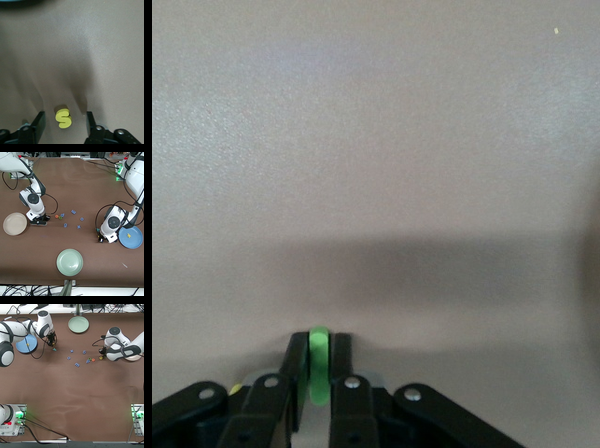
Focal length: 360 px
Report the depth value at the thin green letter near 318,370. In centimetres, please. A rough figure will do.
15
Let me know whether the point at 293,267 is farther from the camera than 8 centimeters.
Yes.
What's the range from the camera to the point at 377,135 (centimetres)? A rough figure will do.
15
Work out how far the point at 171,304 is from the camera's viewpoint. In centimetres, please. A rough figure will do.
15
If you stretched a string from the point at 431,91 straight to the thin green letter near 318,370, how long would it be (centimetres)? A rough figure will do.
13
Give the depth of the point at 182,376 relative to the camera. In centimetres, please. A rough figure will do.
15
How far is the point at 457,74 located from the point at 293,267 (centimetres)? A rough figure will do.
11
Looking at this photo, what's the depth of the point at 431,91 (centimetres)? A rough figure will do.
15
